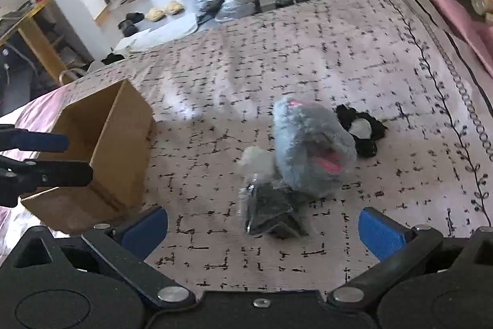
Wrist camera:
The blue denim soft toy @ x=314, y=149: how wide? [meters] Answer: It's about 0.078 m across.
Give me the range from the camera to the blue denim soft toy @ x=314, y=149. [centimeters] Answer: The camera is 28.4 cm from the blue denim soft toy @ x=314, y=149.
